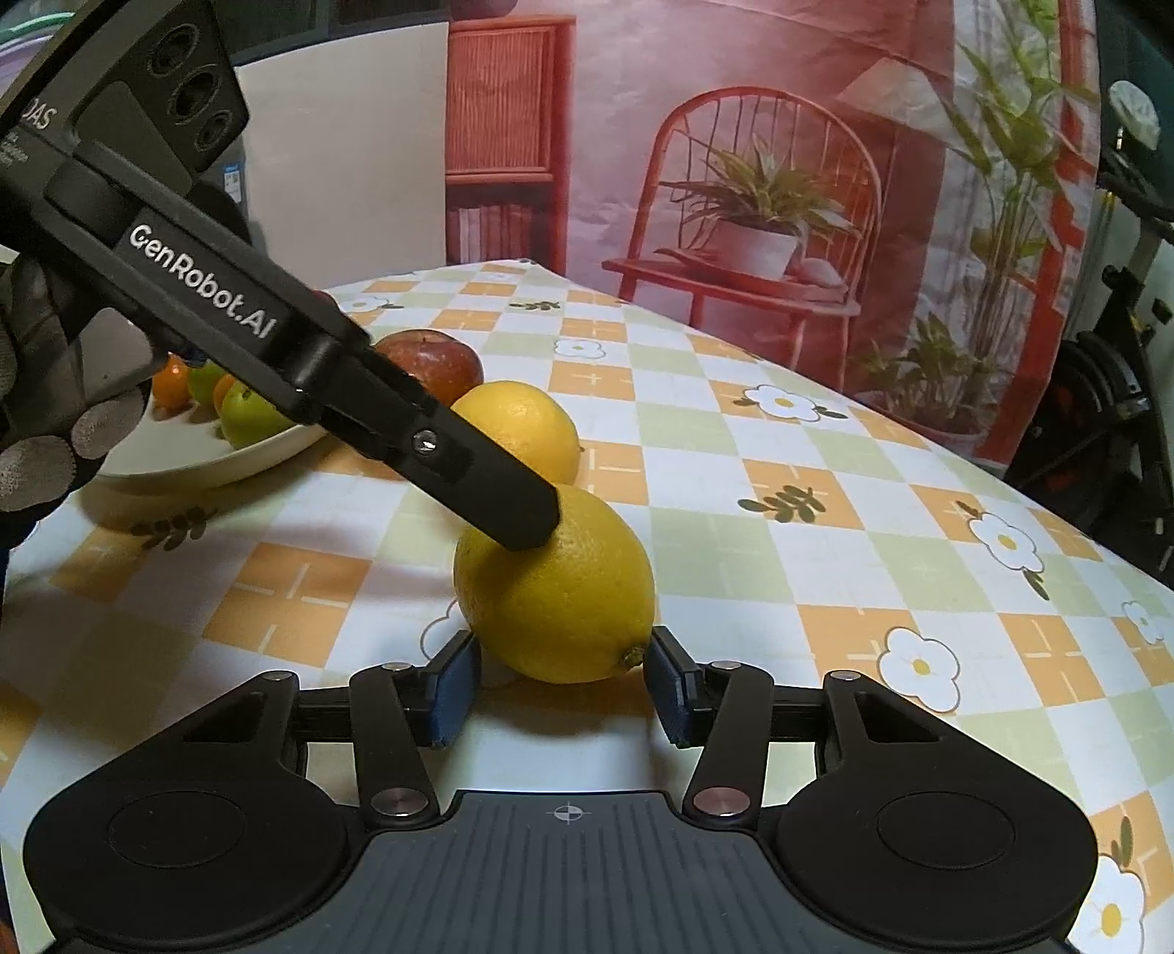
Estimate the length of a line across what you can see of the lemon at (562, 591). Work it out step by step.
Actual size ≈ 4.7 cm
Edge pixels: (474, 632), (646, 553)
Size in the image = sqrt((646 - 474)^2 + (632 - 553)^2) = 189 px
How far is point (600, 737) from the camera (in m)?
0.15
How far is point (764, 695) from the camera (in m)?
0.08
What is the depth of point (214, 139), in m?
0.13
